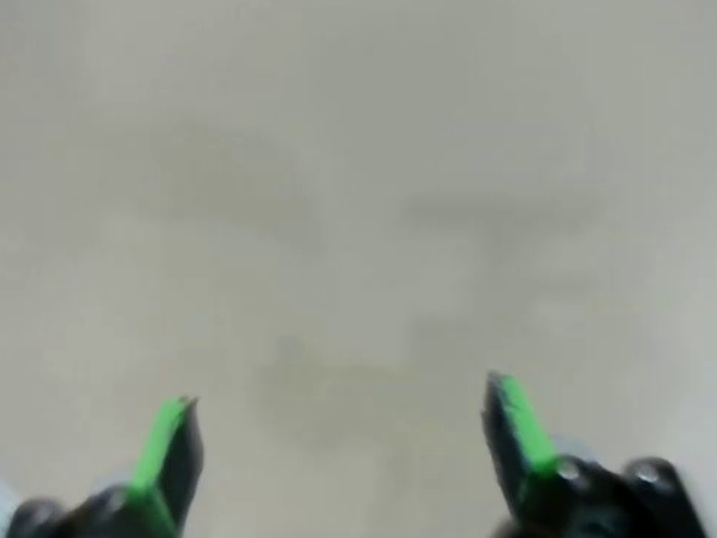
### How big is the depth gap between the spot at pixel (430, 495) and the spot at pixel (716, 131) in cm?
about 4.1 cm

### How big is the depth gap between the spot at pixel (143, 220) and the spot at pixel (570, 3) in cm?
about 3.2 cm

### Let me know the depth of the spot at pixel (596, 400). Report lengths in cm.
about 23.1 cm

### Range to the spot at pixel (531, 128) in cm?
about 21.5 cm

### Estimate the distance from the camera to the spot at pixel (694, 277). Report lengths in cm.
about 21.7 cm

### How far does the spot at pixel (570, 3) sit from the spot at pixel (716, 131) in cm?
about 9.2 cm

